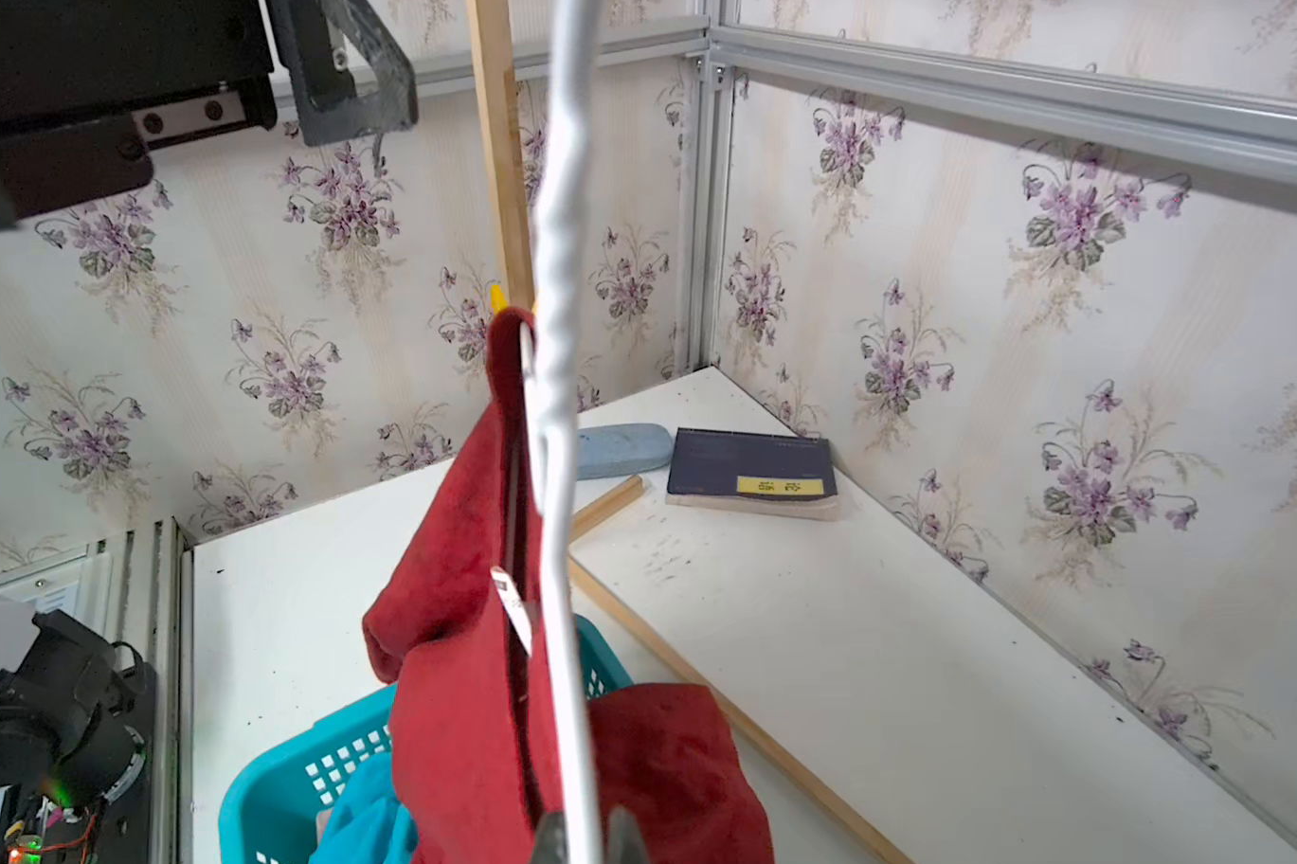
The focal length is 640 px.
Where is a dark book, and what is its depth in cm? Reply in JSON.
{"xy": [731, 468], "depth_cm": 74.9}
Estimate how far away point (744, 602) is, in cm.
62.2
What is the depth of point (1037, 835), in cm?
45.6
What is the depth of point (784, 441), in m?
0.781
